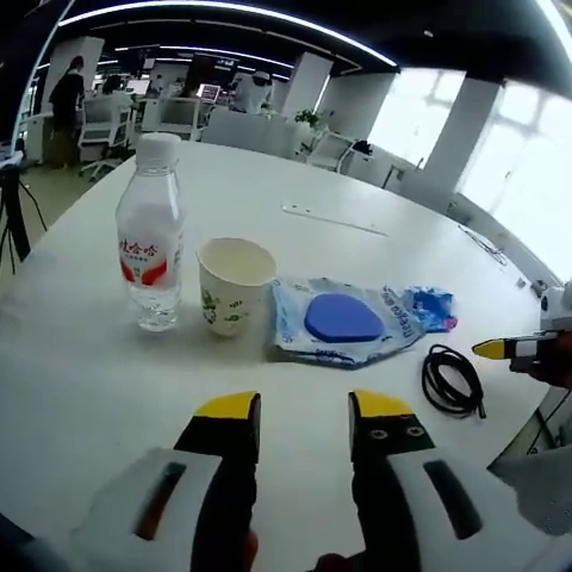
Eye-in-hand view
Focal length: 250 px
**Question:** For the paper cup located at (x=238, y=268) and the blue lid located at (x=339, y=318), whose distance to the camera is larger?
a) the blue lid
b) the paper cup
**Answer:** a)

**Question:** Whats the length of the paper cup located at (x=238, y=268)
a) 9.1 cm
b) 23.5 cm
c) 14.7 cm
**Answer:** a)

